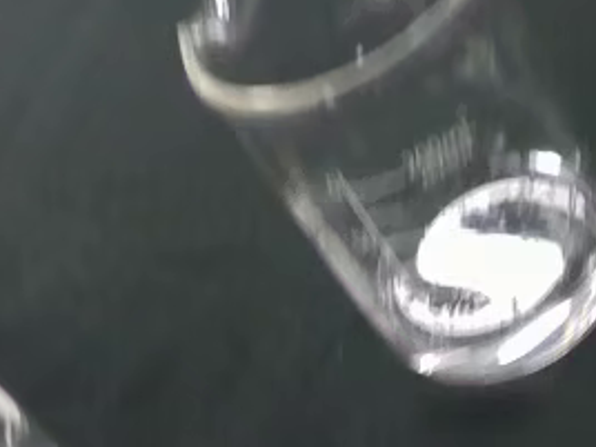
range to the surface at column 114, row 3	20.1 inches
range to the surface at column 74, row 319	15.5 inches
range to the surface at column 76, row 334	15.3 inches
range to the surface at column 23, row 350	15.6 inches
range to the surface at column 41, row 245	16.8 inches
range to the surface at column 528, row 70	11.0 inches
